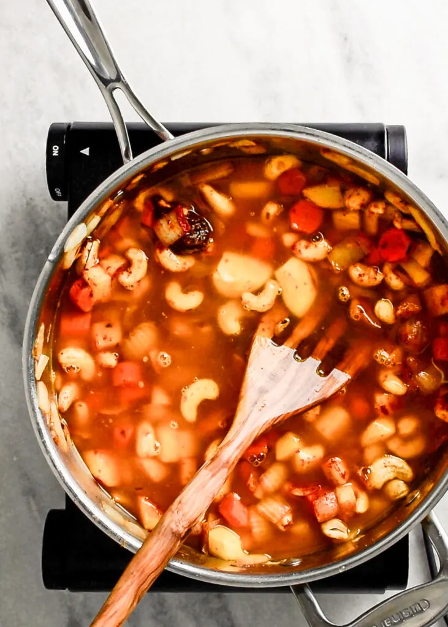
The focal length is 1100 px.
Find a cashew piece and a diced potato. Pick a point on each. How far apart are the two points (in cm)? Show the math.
Cashew piece: at (387, 471), depth ≈ 58.6 cm
Diced potato: at (296, 286), depth ≈ 58.2 cm
Difference across the image ≈ 11.0 cm
Depth difference = 58.6 - 58.2 = 0.4 cm
Distance = √(difference across the image² + depth difference²) = √(11.0² + 0.4²) = 11.0 cm
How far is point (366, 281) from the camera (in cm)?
58.0
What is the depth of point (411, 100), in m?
0.64
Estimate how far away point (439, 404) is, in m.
0.58
